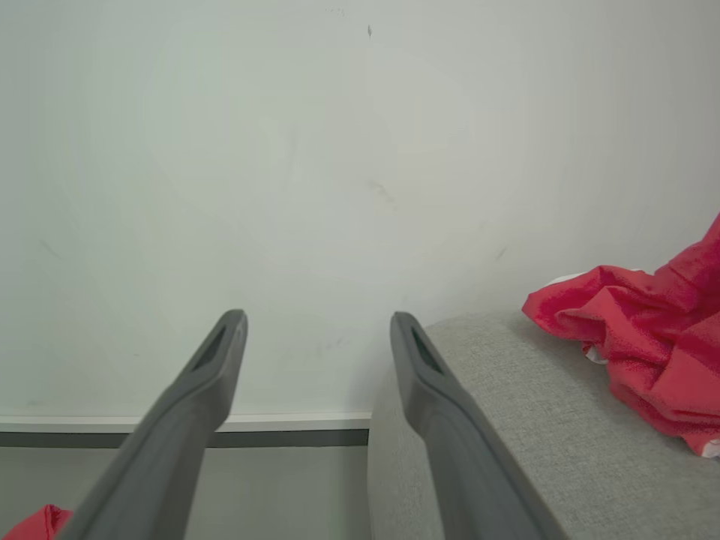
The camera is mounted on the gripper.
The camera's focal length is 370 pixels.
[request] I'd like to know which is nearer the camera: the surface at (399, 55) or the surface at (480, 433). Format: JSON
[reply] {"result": "surface at (480, 433)"}
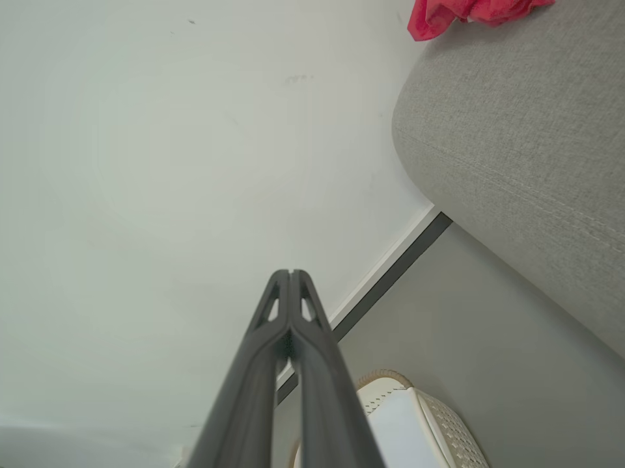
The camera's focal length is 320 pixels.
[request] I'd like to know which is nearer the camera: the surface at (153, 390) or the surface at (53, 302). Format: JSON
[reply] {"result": "surface at (53, 302)"}
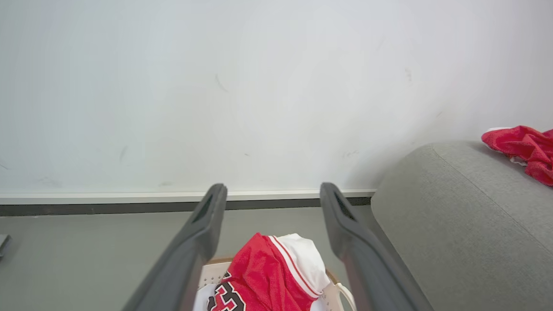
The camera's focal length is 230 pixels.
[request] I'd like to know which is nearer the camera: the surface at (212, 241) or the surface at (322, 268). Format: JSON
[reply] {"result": "surface at (212, 241)"}
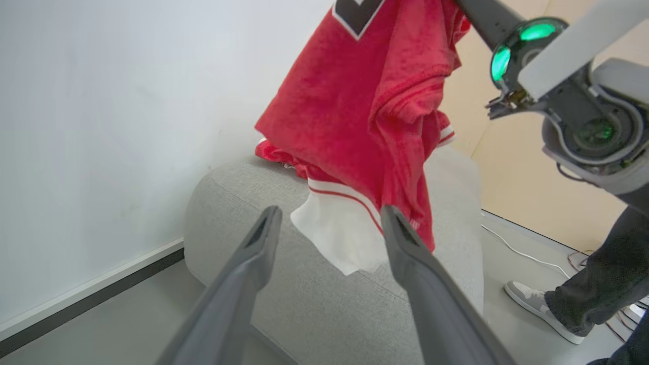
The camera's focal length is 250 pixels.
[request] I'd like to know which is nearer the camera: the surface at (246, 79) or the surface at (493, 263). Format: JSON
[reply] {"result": "surface at (246, 79)"}
